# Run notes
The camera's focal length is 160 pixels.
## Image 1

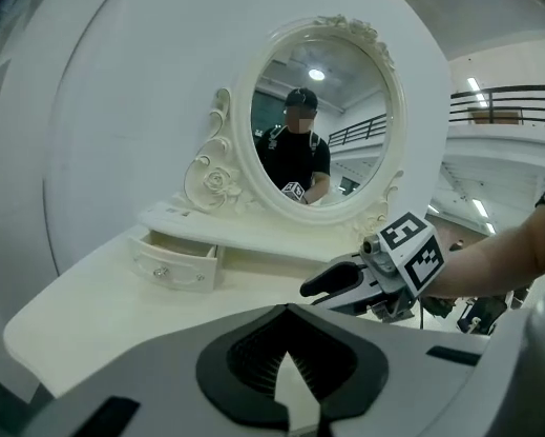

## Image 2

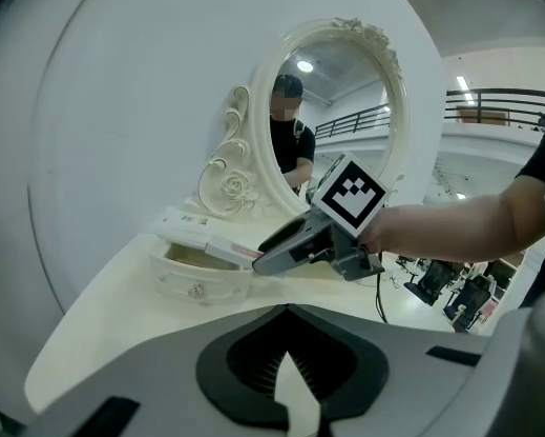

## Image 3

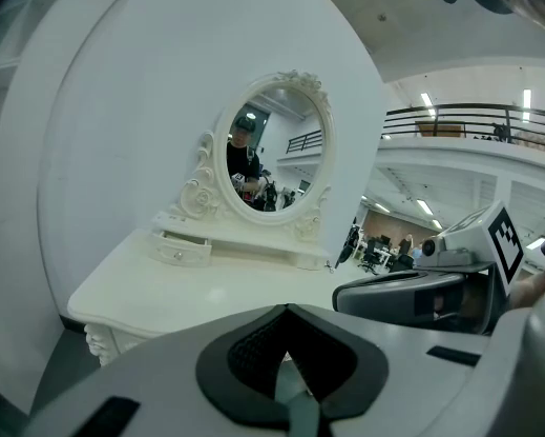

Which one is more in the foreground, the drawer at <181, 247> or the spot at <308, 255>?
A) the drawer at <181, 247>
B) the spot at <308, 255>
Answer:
A
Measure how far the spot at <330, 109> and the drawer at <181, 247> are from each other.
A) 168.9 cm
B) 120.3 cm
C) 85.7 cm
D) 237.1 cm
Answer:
C
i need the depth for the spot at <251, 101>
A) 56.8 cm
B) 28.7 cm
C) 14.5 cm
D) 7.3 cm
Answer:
A
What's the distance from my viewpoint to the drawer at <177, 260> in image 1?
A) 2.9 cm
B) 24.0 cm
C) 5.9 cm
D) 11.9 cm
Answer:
B
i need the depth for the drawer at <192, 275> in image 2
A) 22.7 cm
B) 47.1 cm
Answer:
A
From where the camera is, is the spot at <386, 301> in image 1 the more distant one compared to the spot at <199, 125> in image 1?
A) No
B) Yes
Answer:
A
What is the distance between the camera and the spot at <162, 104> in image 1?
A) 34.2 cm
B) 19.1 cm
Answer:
A
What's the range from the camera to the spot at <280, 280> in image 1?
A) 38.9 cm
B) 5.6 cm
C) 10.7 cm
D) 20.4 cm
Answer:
A
